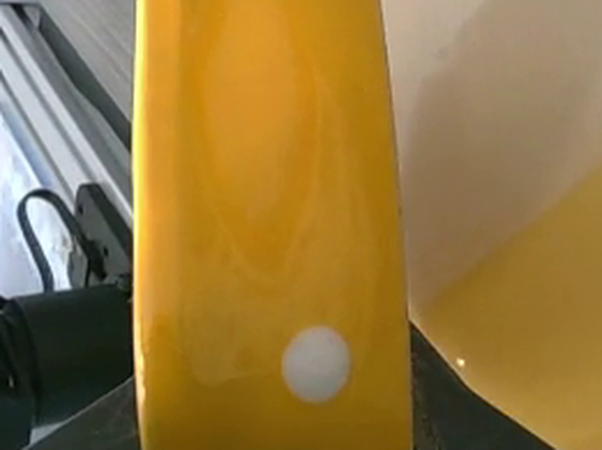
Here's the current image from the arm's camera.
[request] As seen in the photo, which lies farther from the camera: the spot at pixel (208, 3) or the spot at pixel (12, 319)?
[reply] Between the spot at pixel (208, 3) and the spot at pixel (12, 319), the more distant from the lens is the spot at pixel (12, 319).
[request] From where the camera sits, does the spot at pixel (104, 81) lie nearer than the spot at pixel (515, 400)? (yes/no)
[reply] no
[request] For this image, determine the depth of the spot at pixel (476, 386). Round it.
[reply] The spot at pixel (476, 386) has a depth from the camera of 23 centimetres.
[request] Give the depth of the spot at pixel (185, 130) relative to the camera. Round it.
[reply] The spot at pixel (185, 130) is at a depth of 8 centimetres.
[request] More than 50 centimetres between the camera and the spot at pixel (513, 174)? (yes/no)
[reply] no
